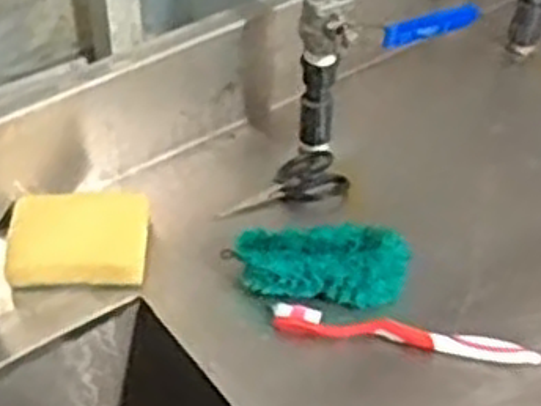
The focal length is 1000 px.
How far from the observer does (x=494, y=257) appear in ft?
2.56

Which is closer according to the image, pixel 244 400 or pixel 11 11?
pixel 244 400

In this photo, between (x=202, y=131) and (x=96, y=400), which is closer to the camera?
(x=96, y=400)

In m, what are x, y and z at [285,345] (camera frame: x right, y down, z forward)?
(0.011, 0.101, 0.699)

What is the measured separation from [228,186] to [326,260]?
175 millimetres

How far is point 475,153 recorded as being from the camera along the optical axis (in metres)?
0.99

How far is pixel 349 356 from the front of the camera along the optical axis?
693 millimetres

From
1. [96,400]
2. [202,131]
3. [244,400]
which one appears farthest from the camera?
[202,131]

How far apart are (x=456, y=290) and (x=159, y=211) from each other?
9.49 inches

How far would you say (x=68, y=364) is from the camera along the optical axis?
2.390 ft

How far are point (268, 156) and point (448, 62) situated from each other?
0.662ft

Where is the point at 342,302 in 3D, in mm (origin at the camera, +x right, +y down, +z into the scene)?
(52, 72, 713)

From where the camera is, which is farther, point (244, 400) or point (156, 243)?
point (156, 243)

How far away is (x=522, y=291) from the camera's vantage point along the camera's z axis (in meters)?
0.76

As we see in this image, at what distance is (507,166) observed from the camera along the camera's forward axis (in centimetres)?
101.2

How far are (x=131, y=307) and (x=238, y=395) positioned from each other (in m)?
0.11

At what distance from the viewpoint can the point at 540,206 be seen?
1056 millimetres

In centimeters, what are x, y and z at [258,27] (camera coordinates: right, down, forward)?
(-1.0, -14.4, 83.5)

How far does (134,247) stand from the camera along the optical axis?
0.75 m

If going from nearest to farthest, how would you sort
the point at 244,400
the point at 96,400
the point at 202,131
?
the point at 244,400 → the point at 96,400 → the point at 202,131

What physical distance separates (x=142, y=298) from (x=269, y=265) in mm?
100

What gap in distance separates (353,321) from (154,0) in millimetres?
336

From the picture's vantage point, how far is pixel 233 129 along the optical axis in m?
0.86
